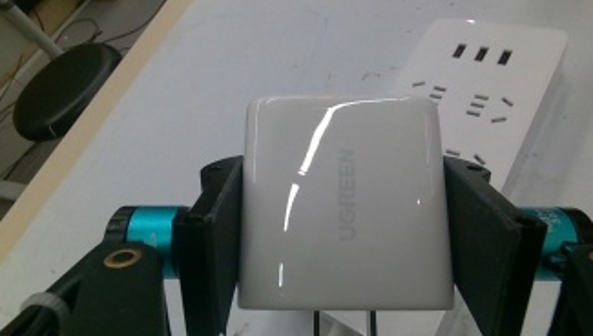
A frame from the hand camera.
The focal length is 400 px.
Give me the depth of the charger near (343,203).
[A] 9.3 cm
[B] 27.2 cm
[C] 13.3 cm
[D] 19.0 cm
A
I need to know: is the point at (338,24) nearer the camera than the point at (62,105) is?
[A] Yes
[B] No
A
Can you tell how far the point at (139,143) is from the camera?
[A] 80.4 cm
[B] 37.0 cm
B
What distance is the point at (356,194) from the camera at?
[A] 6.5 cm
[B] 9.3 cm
B
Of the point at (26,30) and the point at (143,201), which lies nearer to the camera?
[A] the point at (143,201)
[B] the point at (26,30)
A
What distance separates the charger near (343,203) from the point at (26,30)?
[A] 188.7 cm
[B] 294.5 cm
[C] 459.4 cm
A
